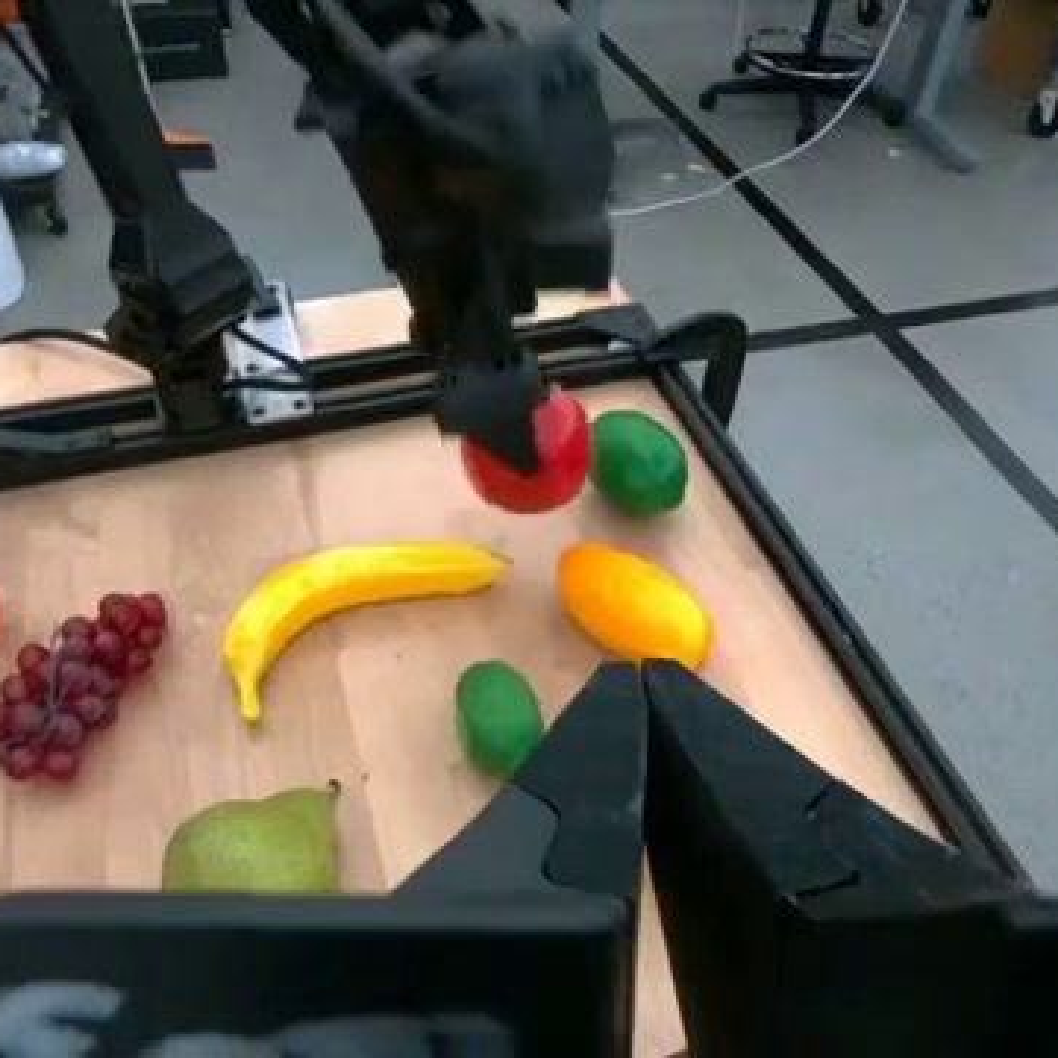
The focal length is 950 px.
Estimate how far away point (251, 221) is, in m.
2.549
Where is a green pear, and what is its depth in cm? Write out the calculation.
Pixel: (254, 847)
Opposite edges: (171, 837), (333, 837)
Span in the image = 333 - 171 = 162 px
Real span ≈ 7.5 cm
Distance = focal length * real span / span in the image = 950 * 7.5 / 162 = 44.0 cm
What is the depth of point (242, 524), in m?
0.670
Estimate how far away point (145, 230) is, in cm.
59.8
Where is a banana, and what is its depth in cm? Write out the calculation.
Pixel: (357, 574)
Opposite edges: (231, 667), (443, 541)
Span in the image = sqrt((443 - 231)^2 + (667 - 541)^2) = 247 px
Real span ≈ 15.4 cm
Distance = focal length * real span / span in the image = 950 * 15.4 / 247 = 59.2 cm
